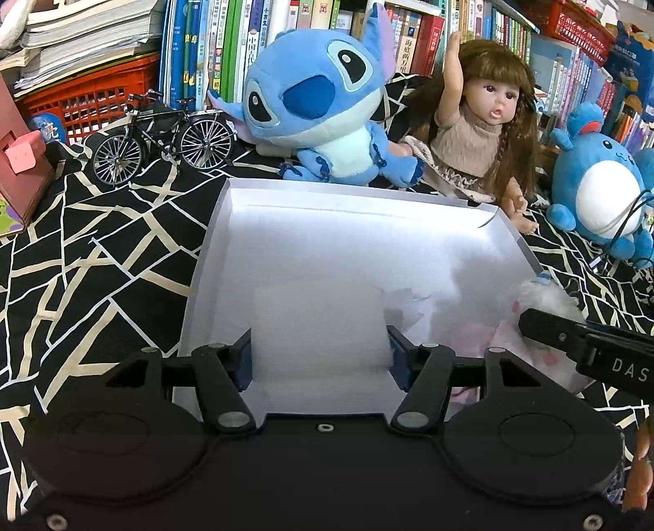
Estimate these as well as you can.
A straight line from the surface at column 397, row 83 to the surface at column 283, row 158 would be 18.6cm long.
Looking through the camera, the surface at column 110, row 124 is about 27.5cm away.
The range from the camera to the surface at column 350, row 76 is 24.3cm.
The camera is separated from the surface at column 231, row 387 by 7.1cm.
